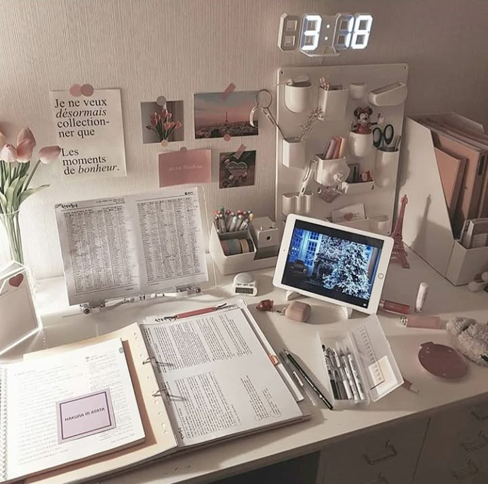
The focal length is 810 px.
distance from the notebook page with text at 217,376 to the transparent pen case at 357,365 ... 0.28 m
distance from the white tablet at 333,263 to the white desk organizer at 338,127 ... 0.36 m
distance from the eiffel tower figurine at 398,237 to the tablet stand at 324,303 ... 0.29 m
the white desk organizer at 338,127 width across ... 0.36 m
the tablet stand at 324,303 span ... 0.15 m
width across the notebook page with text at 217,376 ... 0.24 m
